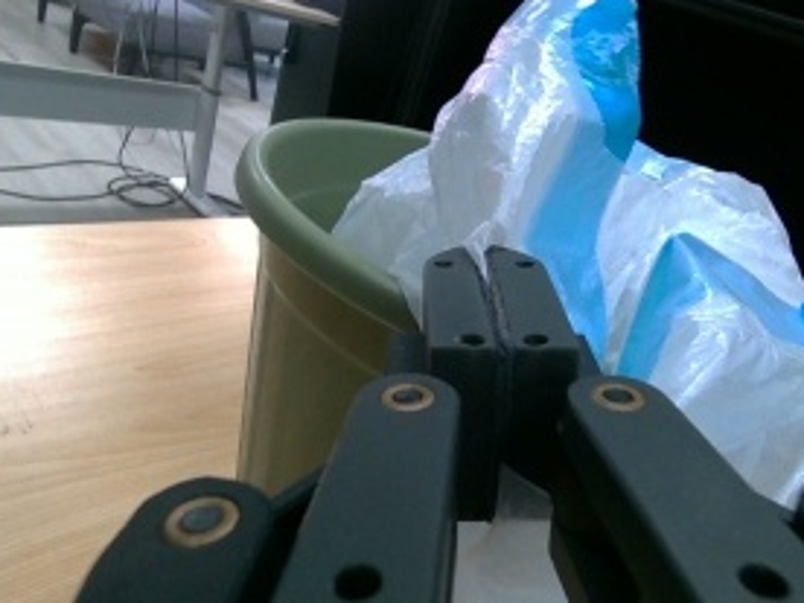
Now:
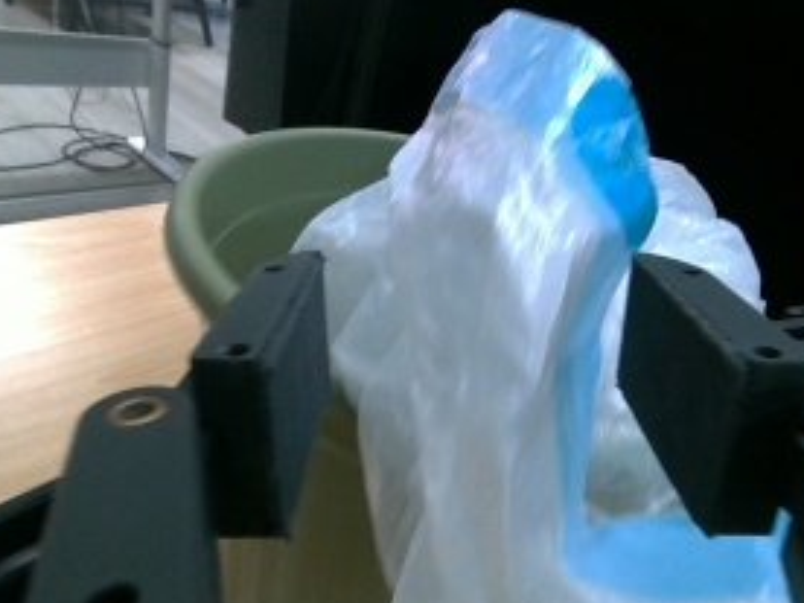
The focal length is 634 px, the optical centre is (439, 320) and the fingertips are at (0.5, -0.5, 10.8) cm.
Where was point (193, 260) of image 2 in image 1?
[271, 199]
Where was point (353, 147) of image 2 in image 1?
[401, 146]
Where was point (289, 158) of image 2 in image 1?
[347, 147]
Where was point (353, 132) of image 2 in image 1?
[403, 131]
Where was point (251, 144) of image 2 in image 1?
[316, 126]
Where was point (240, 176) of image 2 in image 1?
[301, 153]
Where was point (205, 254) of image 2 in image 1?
[282, 198]
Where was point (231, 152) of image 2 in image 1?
[295, 130]
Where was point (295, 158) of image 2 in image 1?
[352, 148]
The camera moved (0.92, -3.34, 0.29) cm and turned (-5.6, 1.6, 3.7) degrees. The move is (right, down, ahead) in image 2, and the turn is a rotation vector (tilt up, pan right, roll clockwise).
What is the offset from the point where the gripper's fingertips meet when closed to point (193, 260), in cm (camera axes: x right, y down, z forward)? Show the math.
Match in image 1: (271, 199)
Lens distortion: small
With the camera's turn undone = (271, 199) rotated by (5.6, -1.6, -3.7) degrees = (238, 144)
Parallax in y = 144 − 260 = -116 px
Pixels from centre = 144 − 320 = -176 px
Depth = (focal length × move down − pixels from centre × move ahead) / parallax = (634 × (-3.34) − (-176) × 0.29) / (-116) = (-2117.56 − (-51.04)) / (-116) = -2066.52 / (-116) = 17.8 cm
Right of the camera = (x − centre x) × depth / focal length = (193 − 439) × 17.8 / 634 = -6.9 cm
Down from the camera = (y − centre y) × depth / focal length = (260 − 320) × 17.8 / 634 = -1.7 cm
Offset = (right, down, depth) − fingertips = (-6.9, -1.7, 17.8) − (0.5, -0.5, 10.8) = (-7.4, -1.2, 7.0) cm
Would closing now pinch that exact spot? no
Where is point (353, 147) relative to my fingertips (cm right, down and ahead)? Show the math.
Match in image 1: (401, 146)
Lens distortion: small
With the camera's turn undone = (401, 146) rotated by (5.6, -1.6, -3.7) degrees = (368, 80)
Parallax in y = 80 − 147 = -67 px
Pixels from centre = 80 − 320 = -240 px
Depth = (focal length × move down − pixels from centre × move ahead) / parallax = (634 × (-3.34) − (-240) × 0.29) / (-67) = (-2117.56 − (-69.6)) / (-67) = -2047.96 / (-67) = 30.6 cm
Right of the camera = (x − centre x) × depth / focal length = (353 − 439) × 30.6 / 634 = -4.2 cm
Down from the camera = (y − centre y) × depth / focal length = (147 − 320) × 30.6 / 634 = -8.3 cm
Offset = (right, down, depth) − fingertips = (-4.2, -8.3, 30.6) − (0.5, -0.5, 10.8) = (-4.7, -7.8, 19.8) cm
Would closing now pinch that exact spot? no
